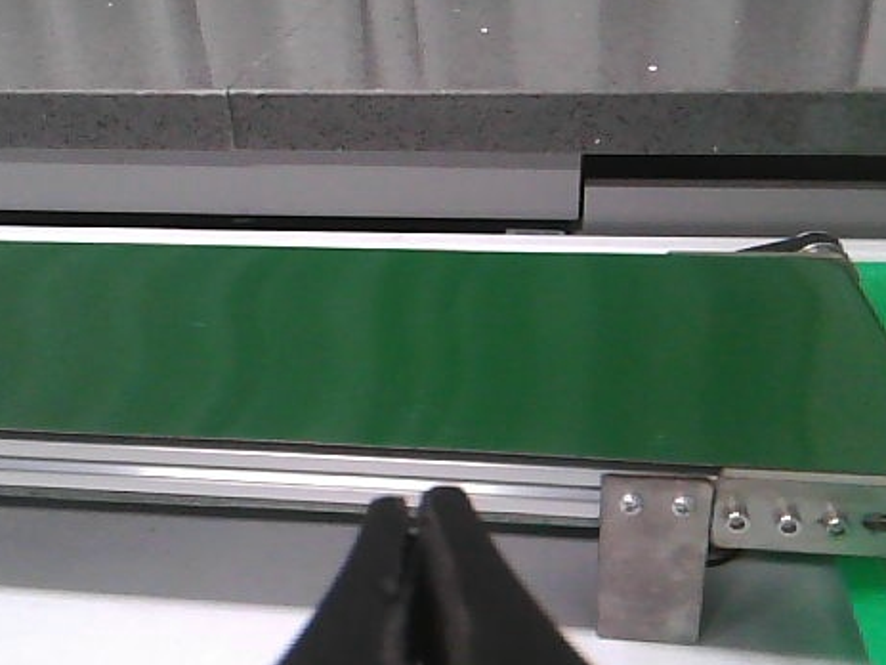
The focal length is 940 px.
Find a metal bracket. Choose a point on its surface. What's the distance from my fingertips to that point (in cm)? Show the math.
Where the fingertips would meet: pixel (432, 564), depth ~ 11.7 cm
Metal bracket: pixel (653, 514), depth ~ 29.8 cm
Ahead = object depth - fingertip depth = 29.8 - 11.7 = 18.1 cm
Right of the fingertips ~ 7.5 cm
Down from the fingertips ~ 3.4 cm
Straight-line distance = sqrt(ahead**2 + right**2 + down**2) = sqrt(18.1**2 + 7.5**2 + 3.4**2) = 19.9 cm
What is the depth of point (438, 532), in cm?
9.9
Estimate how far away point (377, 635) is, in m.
0.08
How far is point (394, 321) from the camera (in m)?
0.38
